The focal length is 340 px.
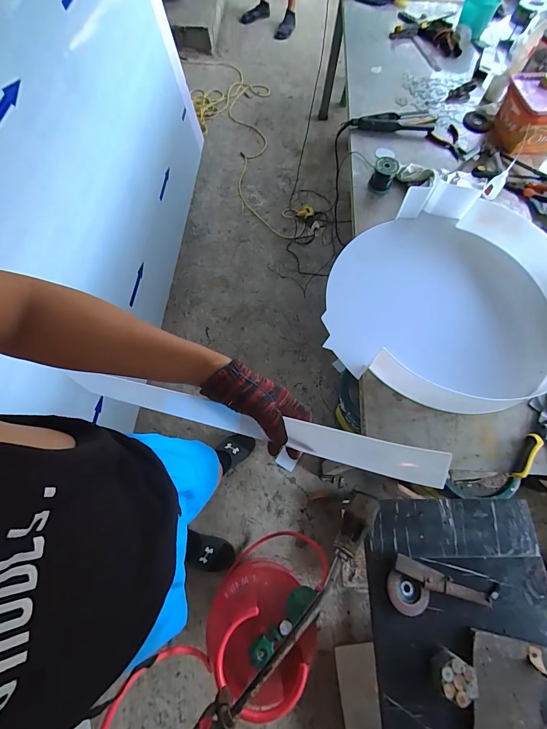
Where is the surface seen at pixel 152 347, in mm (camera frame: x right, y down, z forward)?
(-142, -20, 399)

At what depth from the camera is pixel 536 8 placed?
1.372m

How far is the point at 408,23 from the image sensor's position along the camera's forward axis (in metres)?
1.417

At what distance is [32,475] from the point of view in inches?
9.75

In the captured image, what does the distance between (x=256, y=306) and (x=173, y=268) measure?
495mm

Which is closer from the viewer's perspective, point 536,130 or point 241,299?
point 536,130

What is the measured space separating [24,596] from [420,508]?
0.820 metres

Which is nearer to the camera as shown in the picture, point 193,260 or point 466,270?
point 466,270

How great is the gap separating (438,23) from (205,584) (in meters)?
2.429

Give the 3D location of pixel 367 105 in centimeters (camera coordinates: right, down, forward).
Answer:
(31.6, -86.7, 114.0)

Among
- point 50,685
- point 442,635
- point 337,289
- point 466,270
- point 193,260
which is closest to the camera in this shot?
point 50,685

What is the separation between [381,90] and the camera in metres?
1.264

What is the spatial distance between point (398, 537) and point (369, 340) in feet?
2.160

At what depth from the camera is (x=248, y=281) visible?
176.8 cm

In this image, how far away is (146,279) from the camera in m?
1.761

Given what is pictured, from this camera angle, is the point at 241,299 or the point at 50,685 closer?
the point at 50,685

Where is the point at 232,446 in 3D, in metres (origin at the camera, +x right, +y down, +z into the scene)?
(-0.168, 0.334, 1.387)

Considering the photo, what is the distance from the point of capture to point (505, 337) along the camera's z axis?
1.027 meters

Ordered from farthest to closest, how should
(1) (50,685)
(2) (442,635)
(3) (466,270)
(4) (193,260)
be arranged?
(4) (193,260) > (3) (466,270) > (2) (442,635) > (1) (50,685)

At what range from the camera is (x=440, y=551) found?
80.4 cm

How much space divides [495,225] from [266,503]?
1.215 meters

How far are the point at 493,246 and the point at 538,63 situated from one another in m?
0.812

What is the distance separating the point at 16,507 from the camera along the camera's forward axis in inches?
9.10
